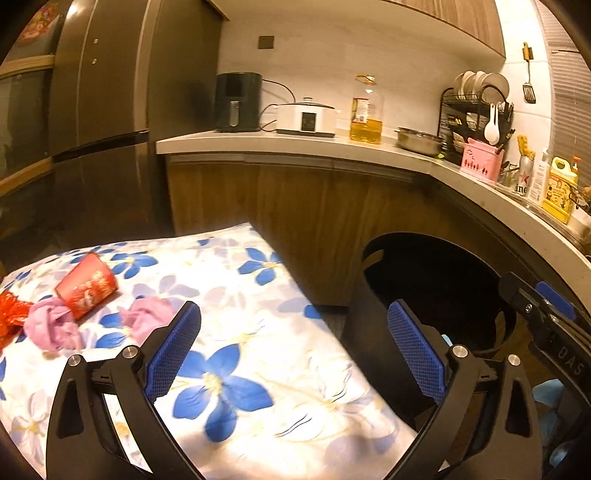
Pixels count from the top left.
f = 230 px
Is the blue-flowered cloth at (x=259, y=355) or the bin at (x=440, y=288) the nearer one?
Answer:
The blue-flowered cloth.
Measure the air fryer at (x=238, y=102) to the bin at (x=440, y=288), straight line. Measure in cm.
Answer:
About 100.9 centimetres.
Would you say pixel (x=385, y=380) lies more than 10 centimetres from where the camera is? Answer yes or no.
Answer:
Yes.
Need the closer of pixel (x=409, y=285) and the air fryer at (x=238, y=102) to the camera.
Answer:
Pixel (x=409, y=285).
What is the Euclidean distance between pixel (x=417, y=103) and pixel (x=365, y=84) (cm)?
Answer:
About 41.8 centimetres.
